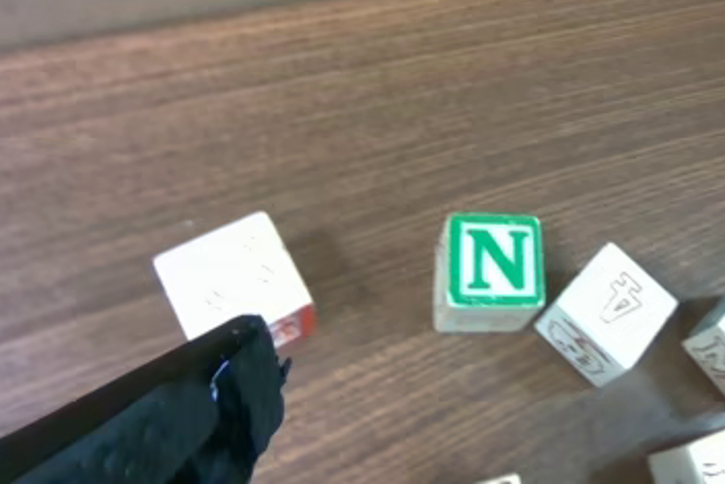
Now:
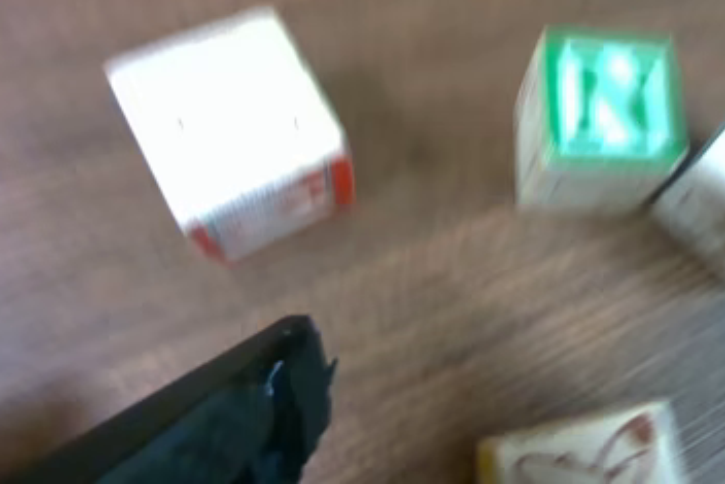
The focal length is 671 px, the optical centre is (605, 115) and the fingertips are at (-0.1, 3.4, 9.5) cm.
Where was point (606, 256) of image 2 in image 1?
[496, 368]
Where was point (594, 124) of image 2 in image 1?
[483, 278]
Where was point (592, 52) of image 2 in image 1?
[481, 229]
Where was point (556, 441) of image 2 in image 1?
out of view
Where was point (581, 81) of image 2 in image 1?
[476, 247]
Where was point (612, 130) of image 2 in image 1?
[497, 281]
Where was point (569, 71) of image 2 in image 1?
[467, 241]
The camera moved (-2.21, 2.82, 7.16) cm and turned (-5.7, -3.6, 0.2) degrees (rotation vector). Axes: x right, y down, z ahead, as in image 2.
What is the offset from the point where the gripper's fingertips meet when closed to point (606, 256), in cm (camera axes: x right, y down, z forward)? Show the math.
Match in image 1: (496, 368)
Lens distortion: small
Without the rotation = (496, 368) rotated by (5.7, 3.6, -0.2) degrees = (542, 293)
Disparity in x = 542 - 606 = -64 px
Pixels from centre = 542 - 605 = -63 px
Depth = (focal length * move right - pixels from centre * move ahead) / disparity = (671 * (-2.21) - (-63) * 7.16) / (-64) = (-1482.91 - (-451.08)) / (-64) = -1031.83 / (-64) = 16.1 cm
Right of the camera = (x - centre x) * depth / focal length = (606 - 605) * 16.1 / 671 = 0.0 cm
Down from the camera = (y - centre y) * depth / focal length = (256 - 115) * 16.1 / 671 = 3.4 cm
Offset = (right, down, depth) - fingertips = (0.0, 3.4, 16.1) - (-0.1, 3.4, 9.5) = (0.1, 0.0, 6.6) cm
Between the fingers? no
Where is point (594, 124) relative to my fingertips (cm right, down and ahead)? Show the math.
Match in image 1: (483, 278)
Lens distortion: small
Without the rotation = (483, 278) rotated by (5.7, 3.6, -0.2) degrees = (528, 208)
Disparity in y = 208 - 124 = 84 px
Pixels from centre = 208 - 115 = 93 px
Depth = (focal length * move down - pixels from centre * move ahead) / disparity = (671 * 2.82 - 93 * 7.16) / 84 = (1892.22 - 665.88) / 84 = 1226.34 / 84 = 14.6 cm
Right of the camera = (x - centre x) * depth / focal length = (594 - 605) * 14.6 / 671 = -0.2 cm
Down from the camera = (y - centre y) * depth / focal length = (124 - 115) * 14.6 / 671 = 0.2 cm
Offset = (right, down, depth) - fingertips = (-0.2, 0.2, 14.6) - (-0.1, 3.4, 9.5) = (-0.1, -3.2, 5.1) cm
Between the fingers? no
